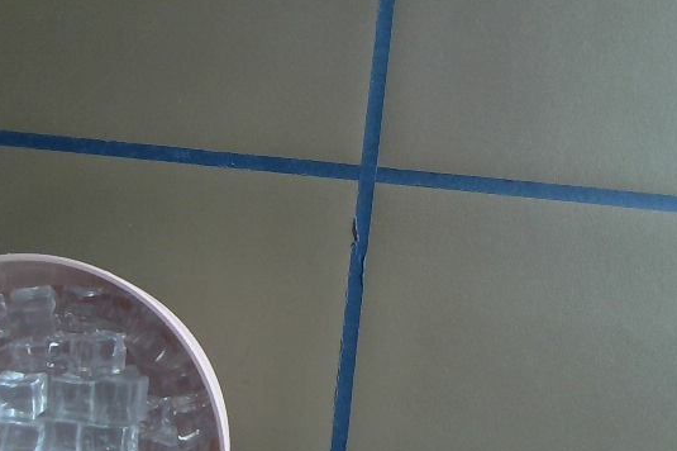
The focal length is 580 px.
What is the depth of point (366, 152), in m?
0.38
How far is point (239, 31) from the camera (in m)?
0.39
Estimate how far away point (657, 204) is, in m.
0.37
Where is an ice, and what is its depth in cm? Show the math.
Pixel: (17, 395)
Edge pixels: (17, 373), (17, 419)
Apparent span = 419 - 373 = 46 px
True span ~ 2.5 cm
Depth = focal length * true span / apparent span = 580 * 2.5 / 46 = 31.5 cm
